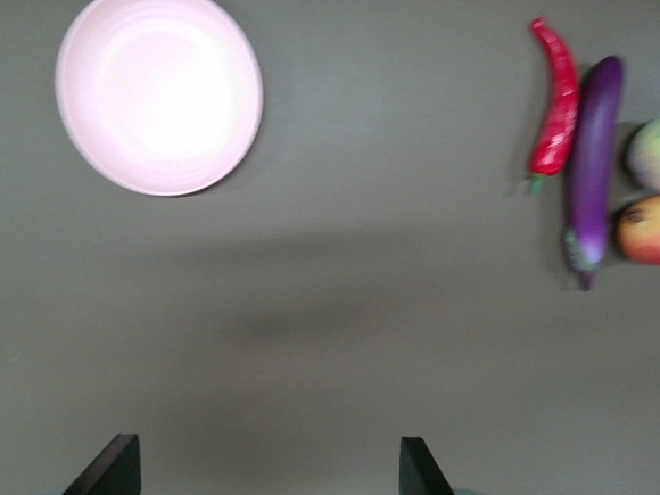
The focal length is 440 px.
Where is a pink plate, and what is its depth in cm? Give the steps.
Location: (161, 85)
Endpoints: (57, 97), (262, 97)
Apparent span = 262 - 57 = 205 px
Physical span ≈ 20.2 cm
Depth = focal length * physical span / apparent span = 440 * 20.2 / 205 = 43.4 cm
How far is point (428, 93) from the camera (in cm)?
46.7
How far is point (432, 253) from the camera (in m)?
0.509
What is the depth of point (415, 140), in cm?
47.8
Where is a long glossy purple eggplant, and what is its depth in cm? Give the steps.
Location: (593, 154)
Endpoints: (581, 285), (601, 61)
Apparent span = sqrt((601 - 581)^2 + (285 - 61)^2) = 225 px
Physical span ≈ 24.3 cm
Depth = focal length * physical span / apparent span = 440 * 24.3 / 225 = 47.5 cm
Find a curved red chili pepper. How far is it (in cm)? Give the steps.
Location: (552, 150)
Endpoints: (554, 32), (554, 174)
Apparent span = 174 - 32 = 142 px
Physical span ≈ 14.4 cm
Depth = focal length * physical span / apparent span = 440 * 14.4 / 142 = 44.6 cm
